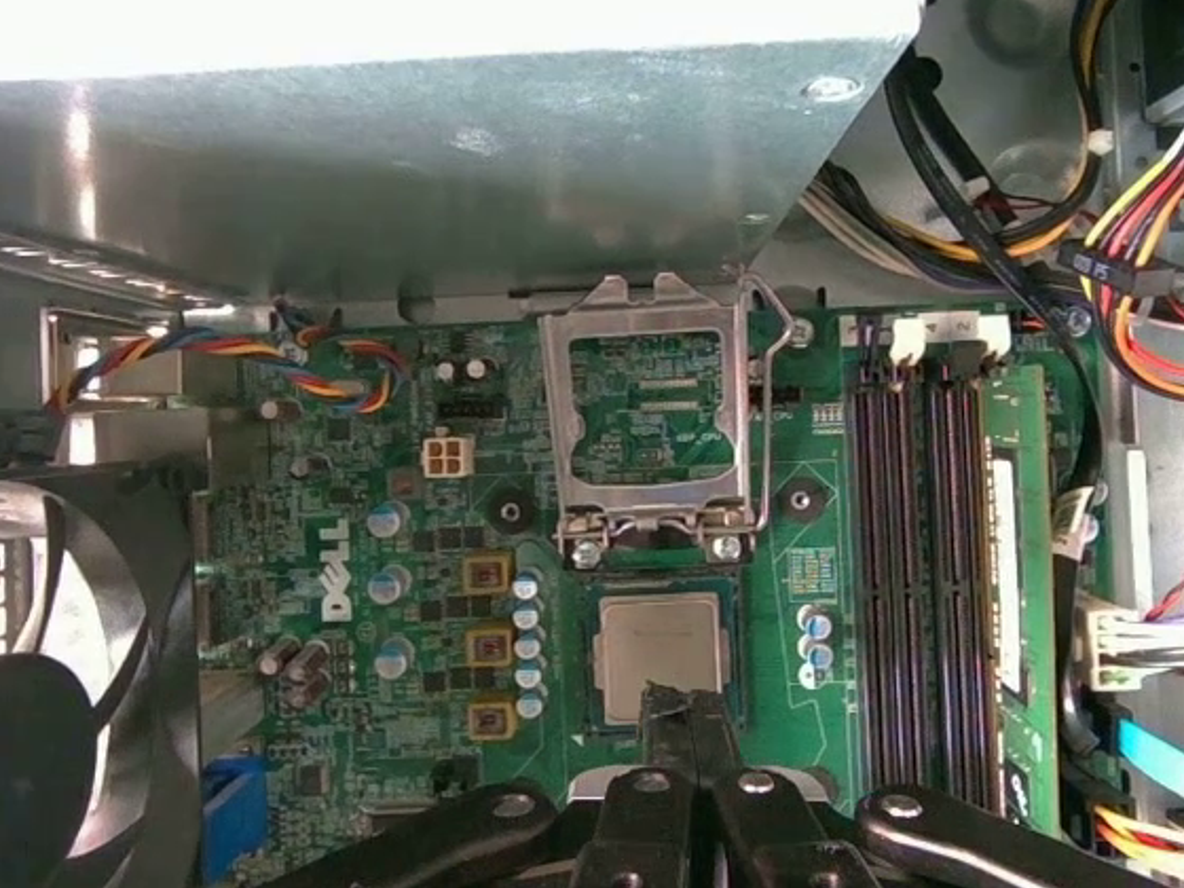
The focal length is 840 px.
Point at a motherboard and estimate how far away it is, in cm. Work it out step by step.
Location: (449, 643)
Endpoints: (211, 609), (1049, 560)
Apparent size = √((1049 - 211)² + (609 - 560)²) = 839 px
Real size ≈ 20.7 cm
Distance = focal length · real size / apparent size = 840 · 20.7 / 839 = 20.7 cm
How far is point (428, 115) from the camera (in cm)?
9.5
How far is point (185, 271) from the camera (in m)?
0.181
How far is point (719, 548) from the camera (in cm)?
21.8
